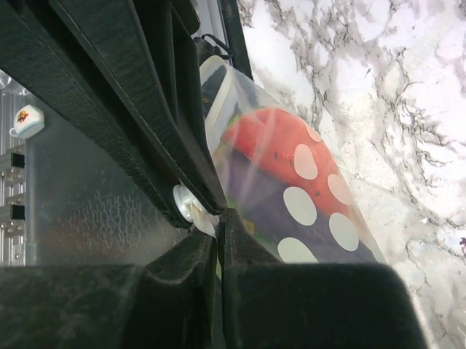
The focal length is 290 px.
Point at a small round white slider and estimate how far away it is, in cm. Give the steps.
Pixel: (191, 209)
Opposite edges: (172, 190), (215, 231)
Apparent span = sqrt((215 - 172)**2 + (231 - 190)**2) = 59 px
Actual span ~ 2.2 cm
Depth = focal length * actual span / apparent span = 290 * 2.2 / 59 = 10.8 cm
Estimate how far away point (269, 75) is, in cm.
46.3
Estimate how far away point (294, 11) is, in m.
0.466
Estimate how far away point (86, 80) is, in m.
0.079
